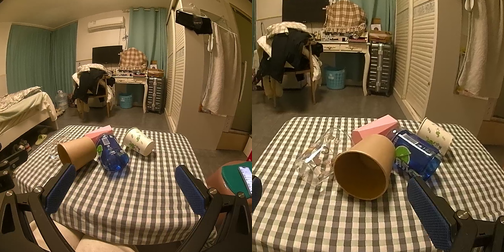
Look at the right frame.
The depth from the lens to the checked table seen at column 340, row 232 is 20.4 centimetres.
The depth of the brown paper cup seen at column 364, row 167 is 31.7 centimetres.
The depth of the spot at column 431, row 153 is 28.9 centimetres.
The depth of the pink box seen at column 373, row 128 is 37.1 centimetres.
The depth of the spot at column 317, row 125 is 45.4 centimetres.
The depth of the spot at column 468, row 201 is 27.6 centimetres.
